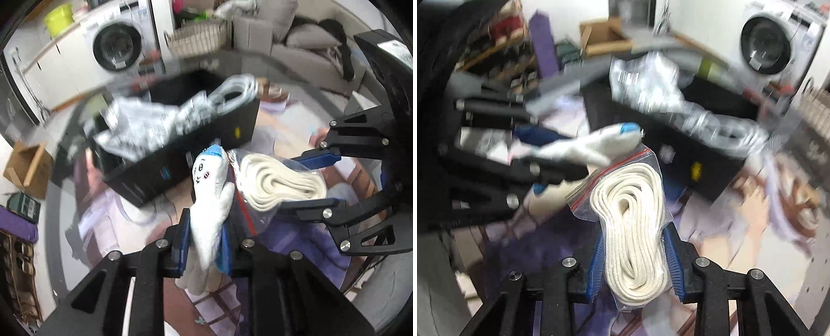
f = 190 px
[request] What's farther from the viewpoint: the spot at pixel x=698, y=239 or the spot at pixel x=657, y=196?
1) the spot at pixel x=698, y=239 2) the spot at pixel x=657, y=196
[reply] 1)
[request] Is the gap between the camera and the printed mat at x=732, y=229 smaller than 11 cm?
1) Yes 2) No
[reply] 2)
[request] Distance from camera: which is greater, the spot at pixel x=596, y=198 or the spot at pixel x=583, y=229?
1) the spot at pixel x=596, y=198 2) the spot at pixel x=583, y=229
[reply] 2)
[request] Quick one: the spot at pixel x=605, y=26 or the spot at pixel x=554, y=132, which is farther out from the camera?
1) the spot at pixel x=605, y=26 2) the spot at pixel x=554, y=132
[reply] 1)
